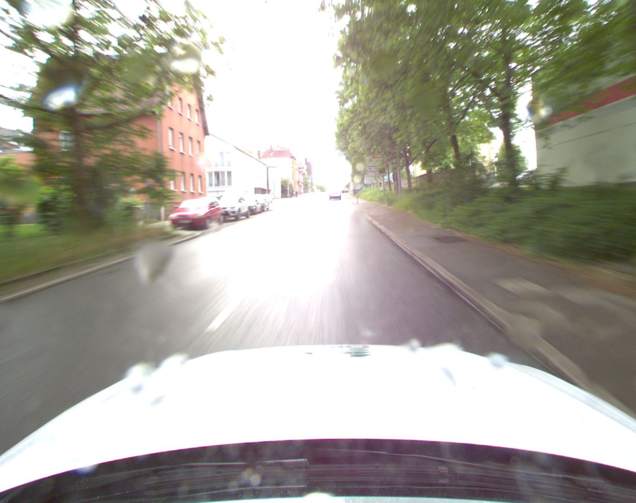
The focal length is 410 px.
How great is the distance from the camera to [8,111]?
44.2 ft

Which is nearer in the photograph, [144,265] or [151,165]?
[144,265]

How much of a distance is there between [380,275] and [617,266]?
3677mm

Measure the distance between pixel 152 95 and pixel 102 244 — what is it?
5.82 m

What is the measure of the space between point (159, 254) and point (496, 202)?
972cm

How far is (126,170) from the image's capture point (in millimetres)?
13952

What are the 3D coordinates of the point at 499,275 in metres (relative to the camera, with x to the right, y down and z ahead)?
(2.96, 0.35, 6.70)

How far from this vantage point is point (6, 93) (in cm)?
1187

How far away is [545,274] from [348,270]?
11.1 feet

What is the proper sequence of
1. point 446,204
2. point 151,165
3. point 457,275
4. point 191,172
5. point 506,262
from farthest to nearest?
point 191,172 > point 446,204 > point 151,165 > point 506,262 > point 457,275

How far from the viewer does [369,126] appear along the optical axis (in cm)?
2019

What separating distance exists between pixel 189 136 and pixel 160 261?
84.7ft

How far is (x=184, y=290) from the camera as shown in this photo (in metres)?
6.71

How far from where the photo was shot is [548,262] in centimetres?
733

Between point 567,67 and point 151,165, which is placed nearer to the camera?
point 567,67

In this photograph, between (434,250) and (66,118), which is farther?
(66,118)

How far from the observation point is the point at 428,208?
18.0m

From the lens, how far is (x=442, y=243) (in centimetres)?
1035

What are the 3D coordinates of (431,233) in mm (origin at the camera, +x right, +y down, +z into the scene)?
(3529, -587, 12690)

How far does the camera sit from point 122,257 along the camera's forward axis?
9.82 meters

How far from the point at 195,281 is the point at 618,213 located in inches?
294

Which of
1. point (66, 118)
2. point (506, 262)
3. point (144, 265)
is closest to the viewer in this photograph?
point (506, 262)

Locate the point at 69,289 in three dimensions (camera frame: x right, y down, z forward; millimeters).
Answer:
(-4031, 566, 6948)
